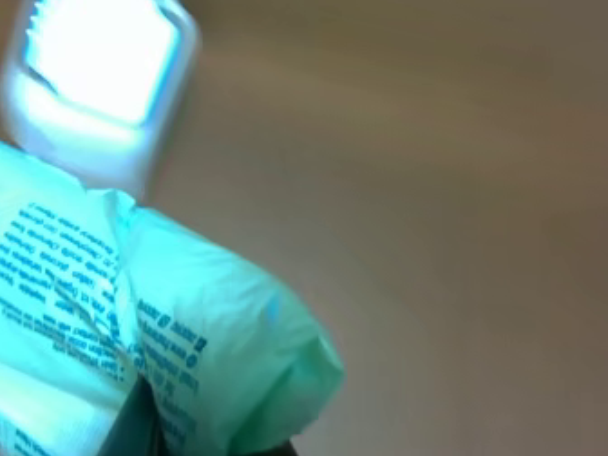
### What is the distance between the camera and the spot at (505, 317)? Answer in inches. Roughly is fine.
Approx. 16 inches.

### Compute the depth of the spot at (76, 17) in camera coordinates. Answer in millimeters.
Approx. 351 millimeters.

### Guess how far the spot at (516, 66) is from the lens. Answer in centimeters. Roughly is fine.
Approx. 47 centimeters.

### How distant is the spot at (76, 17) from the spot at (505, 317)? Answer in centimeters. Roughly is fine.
Approx. 34 centimeters.

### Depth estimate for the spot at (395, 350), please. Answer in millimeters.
Approx. 394 millimeters.

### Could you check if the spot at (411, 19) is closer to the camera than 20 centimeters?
No.

